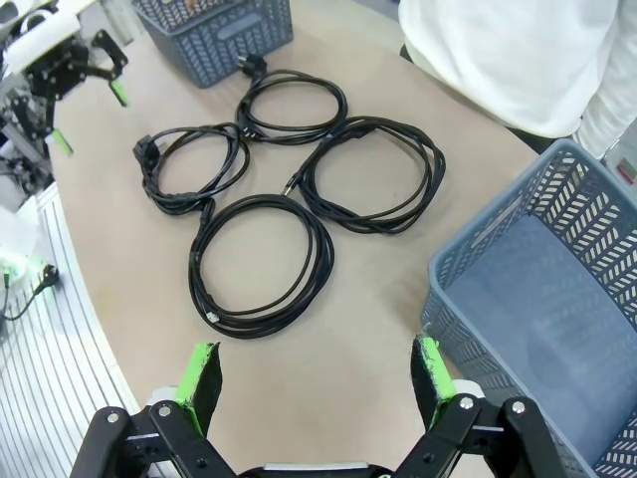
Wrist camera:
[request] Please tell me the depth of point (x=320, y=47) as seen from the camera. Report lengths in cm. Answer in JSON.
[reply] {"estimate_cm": 56.8}
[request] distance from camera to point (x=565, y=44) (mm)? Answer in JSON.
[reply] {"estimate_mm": 307}
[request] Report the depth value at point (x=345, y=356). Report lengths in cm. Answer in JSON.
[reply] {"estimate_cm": 35.3}
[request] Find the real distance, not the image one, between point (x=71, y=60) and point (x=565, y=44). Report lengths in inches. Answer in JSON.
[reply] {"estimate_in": 22.5}
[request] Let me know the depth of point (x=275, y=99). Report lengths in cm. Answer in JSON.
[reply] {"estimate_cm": 52.0}
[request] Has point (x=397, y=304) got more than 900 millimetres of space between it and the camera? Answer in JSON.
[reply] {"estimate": false}
